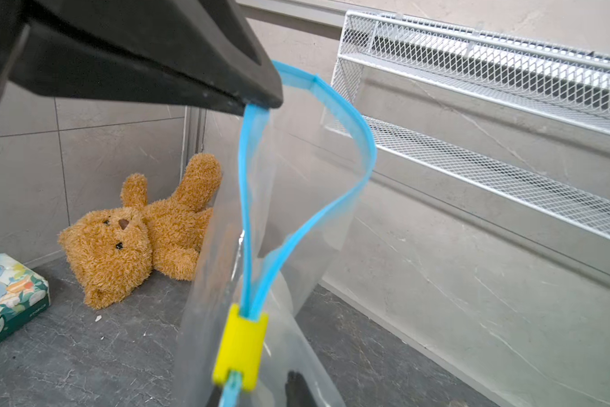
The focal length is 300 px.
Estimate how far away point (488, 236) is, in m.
0.433
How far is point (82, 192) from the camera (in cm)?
56.7
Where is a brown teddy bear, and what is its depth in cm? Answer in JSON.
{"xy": [124, 241], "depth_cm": 43.6}
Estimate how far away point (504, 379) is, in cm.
46.9
